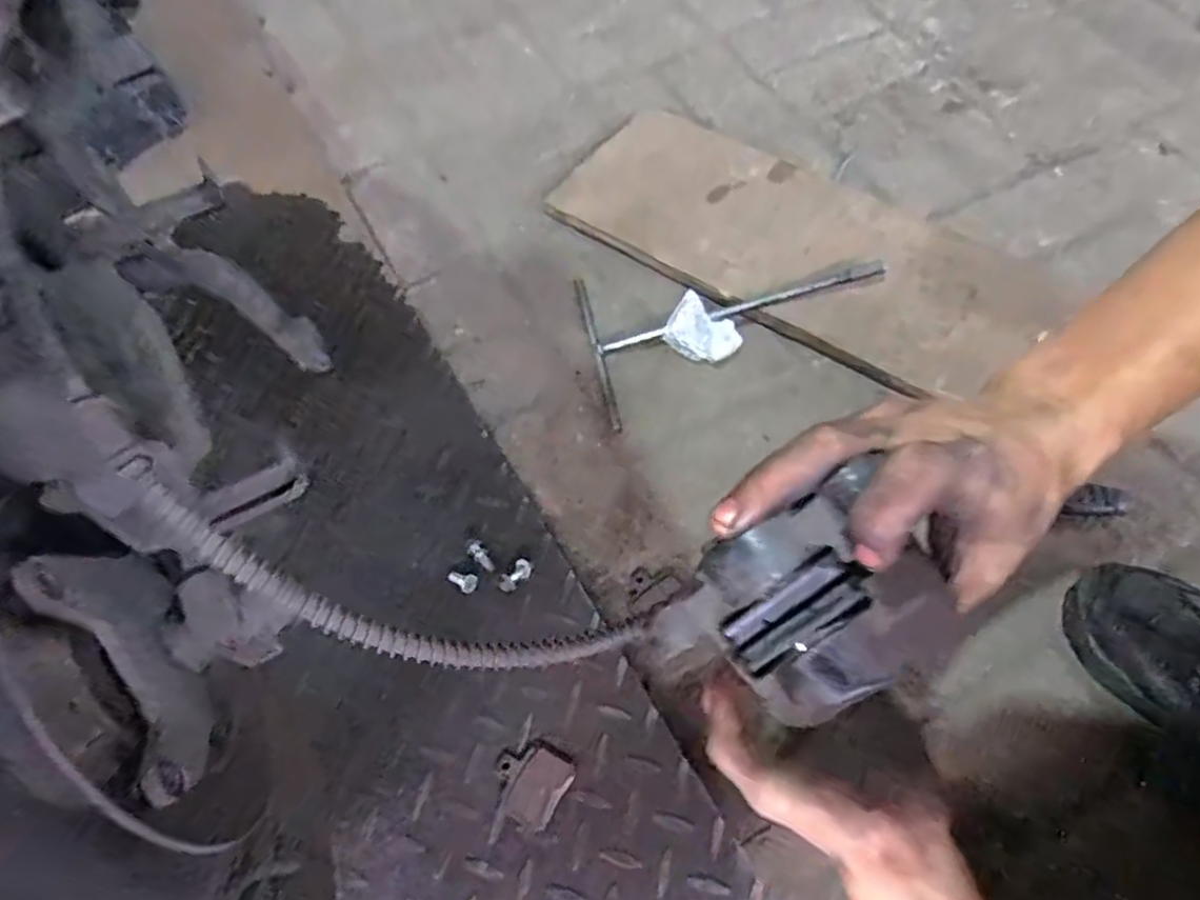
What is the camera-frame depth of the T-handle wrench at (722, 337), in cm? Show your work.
Opposite edges: (575, 294), (885, 274)
Real size across the view ~ 31.7 cm
Size in pixels = sqrt((885 - 575)**2 + (294 - 274)**2) = 311 px
Focal length ~ 700 px
Distance = focal length * real size / size in pixels = 700 * 31.7 / 311 = 71.4 cm
